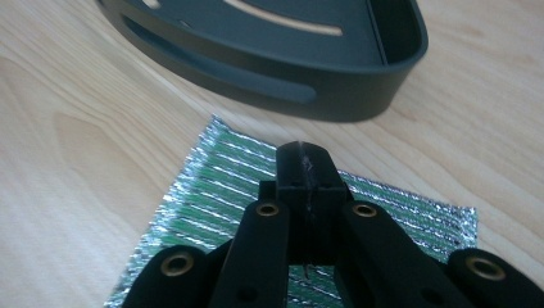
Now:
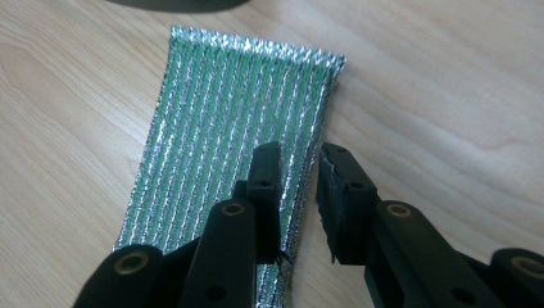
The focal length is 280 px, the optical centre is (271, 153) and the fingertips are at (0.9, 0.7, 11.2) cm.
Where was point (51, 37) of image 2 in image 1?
[138, 119]
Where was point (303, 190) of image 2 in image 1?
out of view
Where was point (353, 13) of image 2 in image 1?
[478, 145]
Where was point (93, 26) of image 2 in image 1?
[194, 114]
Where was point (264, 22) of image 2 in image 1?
[393, 141]
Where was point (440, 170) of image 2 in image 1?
out of view
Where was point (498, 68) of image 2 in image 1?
out of view
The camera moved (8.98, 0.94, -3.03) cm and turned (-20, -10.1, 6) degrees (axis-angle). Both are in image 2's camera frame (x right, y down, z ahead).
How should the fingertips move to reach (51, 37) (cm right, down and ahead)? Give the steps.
Same point in image 1: (138, 119)
Lens distortion: small
Without the rotation = (138, 119) rotated by (20, 10.1, -6) degrees = (177, 30)
Parallax in x = 177 - 51 = 126 px
Pixels from centre = 177 - 271 = -94 px
Depth = (focal length × move right - pixels from centre × move ahead) / parallax = (280 × 8.98 - (-94) × (-3.03)) / 126 = (2514.4 - 284.82) / 126 = 2229.58 / 126 = 17.7 cm
Right of the camera ≈ -14.1 cm
Down from the camera ≈ -7.4 cm
Offset = (right, down, depth) - fingertips = (-14.1, -7.4, 17.7) - (0.9, 0.7, 11.2) = (-15.0, -8.1, 6.5) cm
Would closing now pinch that exact spot? no
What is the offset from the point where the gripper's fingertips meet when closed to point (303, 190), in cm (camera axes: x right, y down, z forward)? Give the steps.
Same point in image 1: out of view, so can't triangulate
Depth ≈ 14.2 cm
Right of the camera = (x - centre x) × depth / focal length = (303 - 271) × 14.2 / 280 = 1.6 cm
Down from the camera = (y - centre y) × depth / focal length = (190 - 153) × 14.2 / 280 = 1.9 cm
Offset = (right, down, depth) - fingertips = (1.6, 1.9, 14.2) - (0.9, 0.7, 11.2) = (0.7, 1.2, 3.0) cm
Would closing now pinch that exact spot? no
